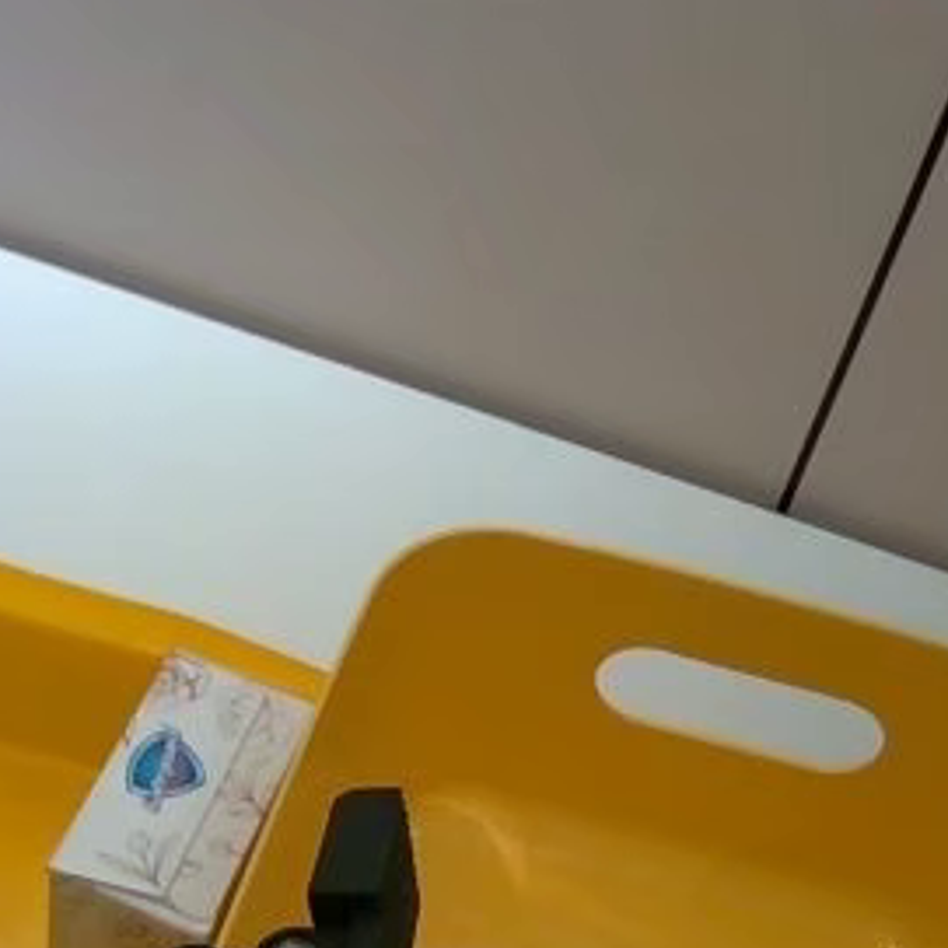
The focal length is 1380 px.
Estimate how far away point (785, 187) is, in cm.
42.2
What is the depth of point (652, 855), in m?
0.416
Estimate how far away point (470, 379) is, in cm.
51.6
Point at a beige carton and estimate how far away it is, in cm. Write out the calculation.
Location: (180, 844)
Edge pixels: (76, 815), (228, 887)
Size in pixels = √((228 - 76)² + (887 - 815)²) = 168 px
Real size ≈ 3.4 cm
Distance from the camera = focal length × real size / size in pixels = 1380 × 3.4 / 168 = 27.9 cm
